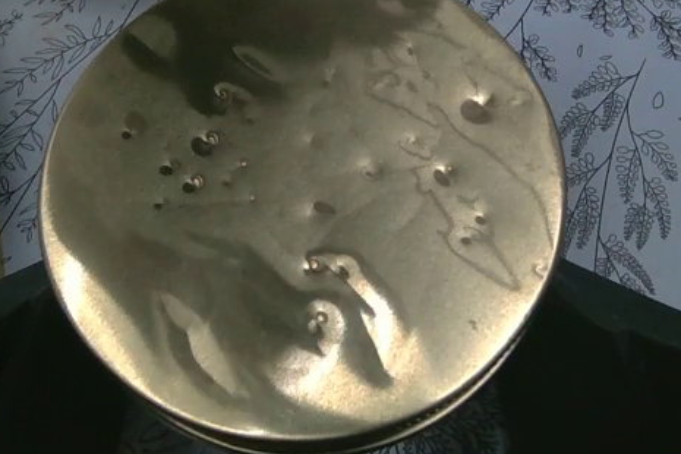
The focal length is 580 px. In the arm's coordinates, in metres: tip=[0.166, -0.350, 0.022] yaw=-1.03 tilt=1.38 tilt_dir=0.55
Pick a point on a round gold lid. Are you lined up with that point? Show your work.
Round gold lid: pixel (303, 194)
Going straight down, the gripper lands at: (314, 225)
Gap right in the image ~ 0.000 m
Gap up in the image ~ -0.020 m (measured parallel to the ground, though from here the point appears above the landing spot)
Image right, in the arm's axes = (cos(yaw), sin(yaw)) = (cos(-1.03), sin(-1.03)) = (0.515, -0.857)
Image up, in the arm's axes = (-sin(yaw), cos(yaw)) = (0.857, 0.515)
Move = gap right * image right + gap up * image up = 0.000 * (0.515, -0.857) + (-0.020) * (0.857, 0.515) = (-0.017, -0.010) m
New position = tip + move = (0.166, -0.350) + (-0.017, -0.010) = (0.149, -0.360) m
Distance to move = sqrt((-0.017)**2 + (-0.010)**2) = 0.01972 m
Lined up (within 0.02 m)? 0.01972 < 0.02, so yes
